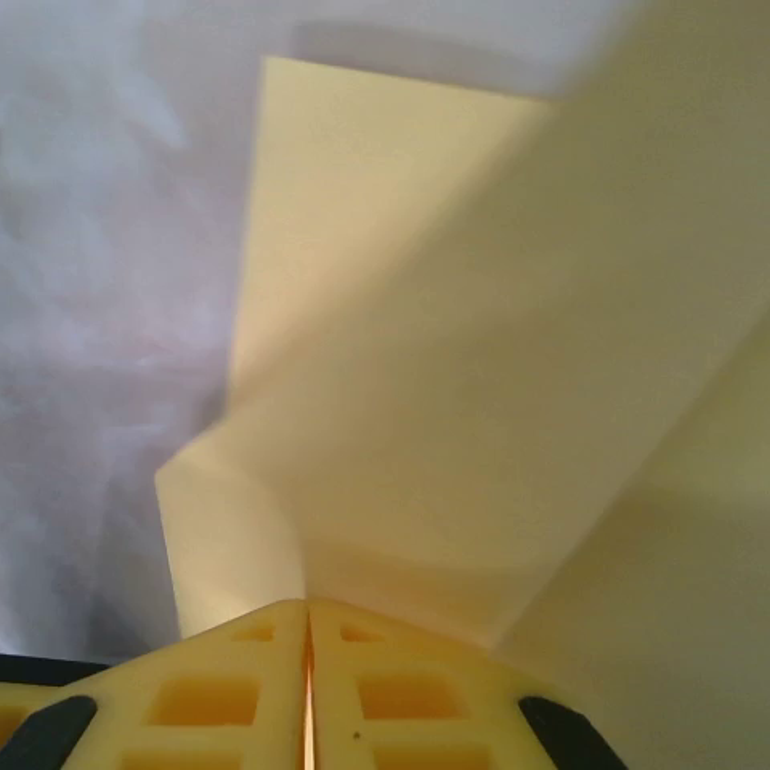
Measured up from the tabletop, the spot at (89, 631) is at 0.0cm.
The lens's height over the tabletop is 7.2cm.
